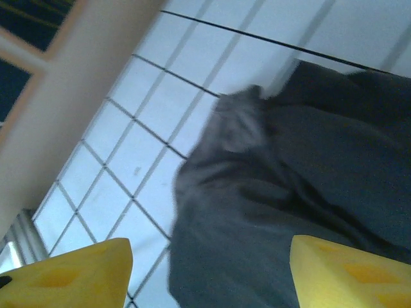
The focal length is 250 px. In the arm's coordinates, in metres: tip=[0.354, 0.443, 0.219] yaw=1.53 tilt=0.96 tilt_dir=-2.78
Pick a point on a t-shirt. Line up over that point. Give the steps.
T-shirt: pixel (289, 192)
Going straight down, the gripper lands at: (307, 254)
Offset right in the image: about 0.004 m
Offset up in the image: about 0.049 m
Image right, in the arm's axes = (cos(yaw), sin(yaw)) = (cos(1.53), sin(1.53)) = (0.041, 0.999)
Image up, in the arm's axes = (-sin(yaw), cos(yaw)) = (-0.999, 0.041)
Move = offset right * image right + offset up * image up = 0.004 * (0.041, 0.999) + 0.049 * (-0.999, 0.041) = (-0.049, 0.006) m
New position = tip + move = (0.354, 0.443) + (-0.049, 0.006) = (0.305, 0.449) m
Length of the move = sqrt((-0.049)^2 + 0.006^2) = 0.049 m
Lined up to begin with (within 0.02 m)? 0.049 >= 0.02, so no
